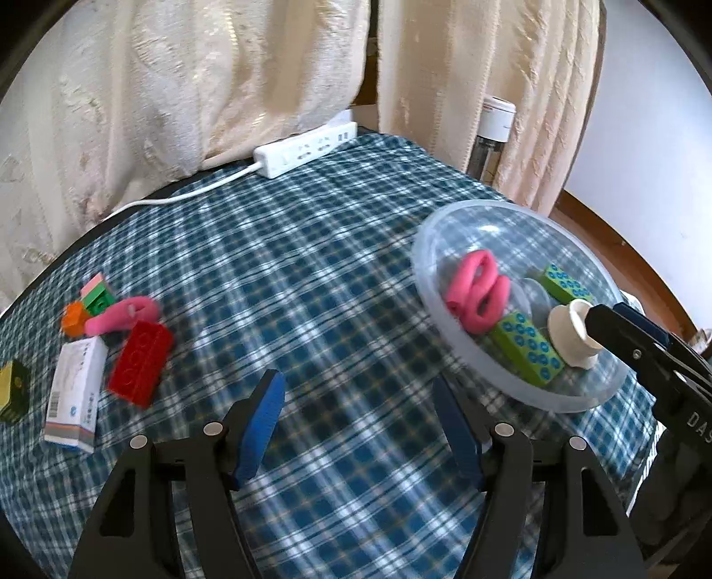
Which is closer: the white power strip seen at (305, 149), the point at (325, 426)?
point at (325, 426)

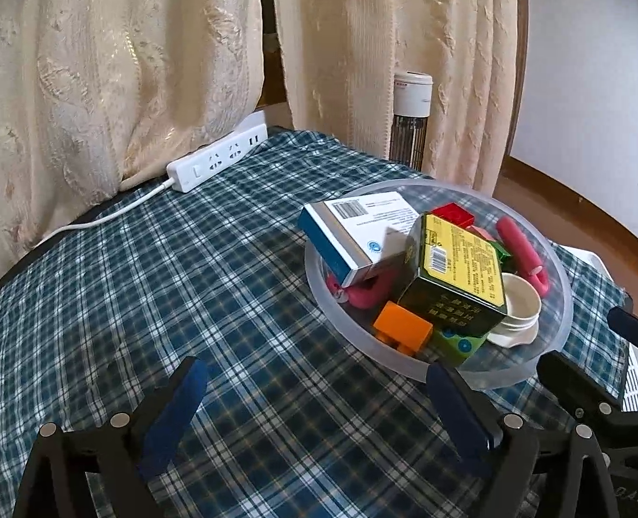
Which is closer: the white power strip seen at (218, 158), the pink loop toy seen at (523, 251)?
pink loop toy

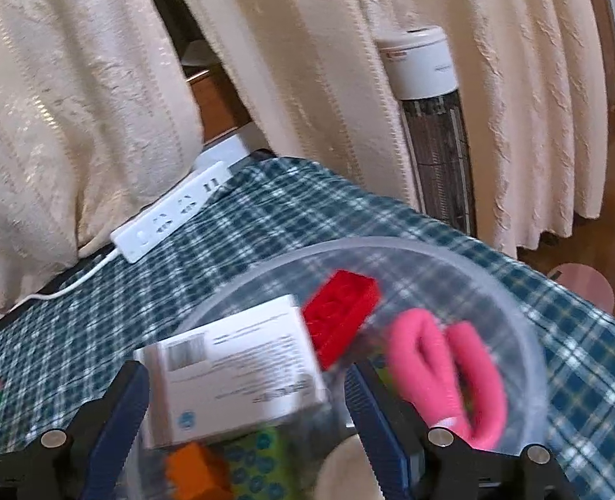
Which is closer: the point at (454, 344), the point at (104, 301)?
point at (454, 344)

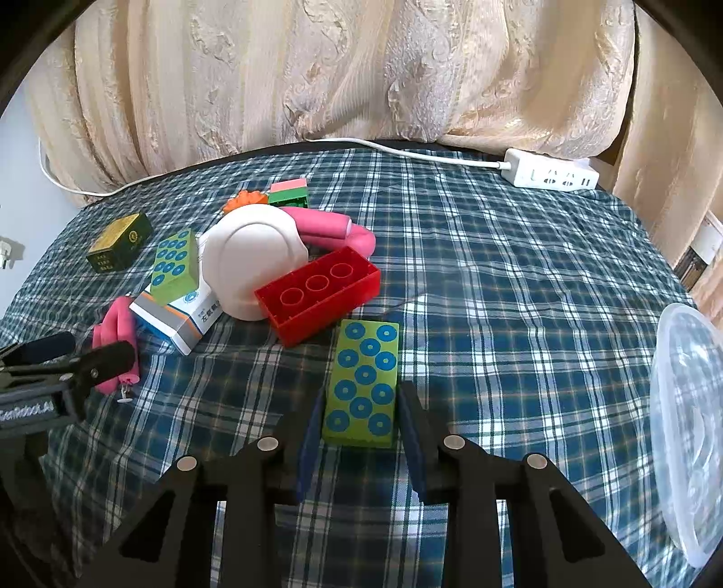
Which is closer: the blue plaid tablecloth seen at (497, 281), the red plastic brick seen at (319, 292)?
red plastic brick

